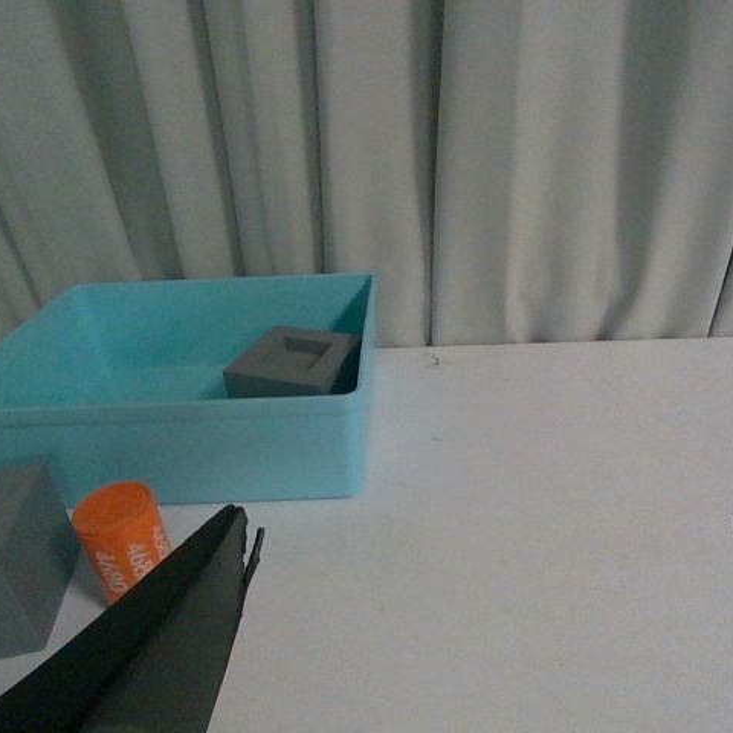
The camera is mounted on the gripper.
Operator: What is the separation between the fingertips and the cylinder?
Options: 1.918 metres | 1.056 metres | 0.320 metres | 0.581 metres
Robot: 0.320 metres
